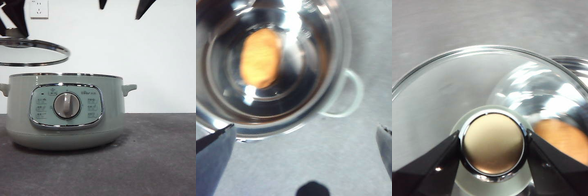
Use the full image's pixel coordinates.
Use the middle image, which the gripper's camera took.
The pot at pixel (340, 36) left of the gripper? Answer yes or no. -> No.
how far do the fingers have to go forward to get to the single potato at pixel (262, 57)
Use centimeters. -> It's 16.9 centimeters.
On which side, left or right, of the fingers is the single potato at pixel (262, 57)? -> Confirmed: left.
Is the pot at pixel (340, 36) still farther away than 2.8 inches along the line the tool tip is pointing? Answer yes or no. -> Yes.
